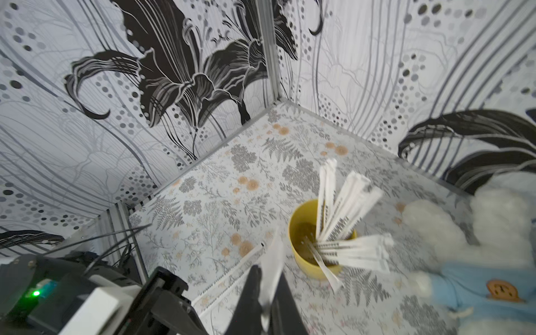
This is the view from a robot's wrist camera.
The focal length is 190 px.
I need to know whether the mustard-yellow cup at x=302, y=225 is less than 43 centimeters from the hand's fingertips.
Yep.
